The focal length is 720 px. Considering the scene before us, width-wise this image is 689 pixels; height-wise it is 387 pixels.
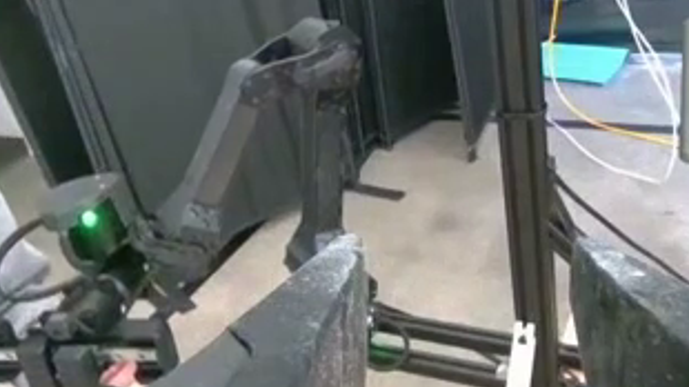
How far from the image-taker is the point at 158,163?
2365mm

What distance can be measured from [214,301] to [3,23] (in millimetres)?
1151

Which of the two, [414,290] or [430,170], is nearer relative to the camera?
[414,290]

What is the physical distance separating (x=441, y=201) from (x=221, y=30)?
1.039 m

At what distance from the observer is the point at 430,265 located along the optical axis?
7.914 feet

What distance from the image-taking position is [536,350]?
74.7 centimetres

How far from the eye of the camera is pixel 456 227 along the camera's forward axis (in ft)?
8.438

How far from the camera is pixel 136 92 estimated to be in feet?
7.355

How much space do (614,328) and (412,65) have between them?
2.990 metres

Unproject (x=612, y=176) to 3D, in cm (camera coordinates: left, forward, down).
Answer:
(-101.5, 262.8, -6.2)

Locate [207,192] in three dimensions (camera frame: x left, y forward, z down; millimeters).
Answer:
(120, 653, -2)

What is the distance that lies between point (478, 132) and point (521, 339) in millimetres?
2320

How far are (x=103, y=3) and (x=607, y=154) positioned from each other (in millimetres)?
1904

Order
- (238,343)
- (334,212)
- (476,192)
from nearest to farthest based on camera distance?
(238,343) < (334,212) < (476,192)

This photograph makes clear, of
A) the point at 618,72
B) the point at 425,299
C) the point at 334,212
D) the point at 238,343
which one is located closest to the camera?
the point at 238,343

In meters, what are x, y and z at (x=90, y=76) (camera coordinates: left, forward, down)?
(0.742, 2.157, -0.346)

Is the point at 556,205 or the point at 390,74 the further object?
the point at 390,74

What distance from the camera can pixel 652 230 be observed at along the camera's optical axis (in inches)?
90.61

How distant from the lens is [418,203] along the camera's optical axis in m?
2.762

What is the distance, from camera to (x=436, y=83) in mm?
3140

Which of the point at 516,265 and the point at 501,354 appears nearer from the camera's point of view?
the point at 516,265

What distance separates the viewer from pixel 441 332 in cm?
87.6
